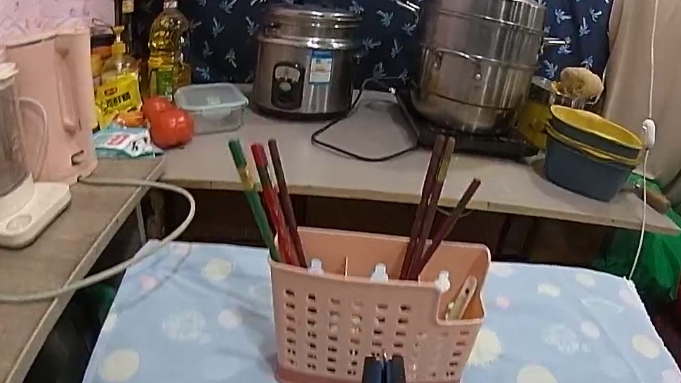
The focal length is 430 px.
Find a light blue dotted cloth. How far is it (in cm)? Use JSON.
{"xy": [568, 372], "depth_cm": 46.5}
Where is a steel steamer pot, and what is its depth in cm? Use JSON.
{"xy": [482, 33], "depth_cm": 76.7}
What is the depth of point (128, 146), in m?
0.667
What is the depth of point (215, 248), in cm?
57.2
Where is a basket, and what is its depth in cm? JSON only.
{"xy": [334, 318], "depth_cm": 35.8}
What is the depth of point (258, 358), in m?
0.433
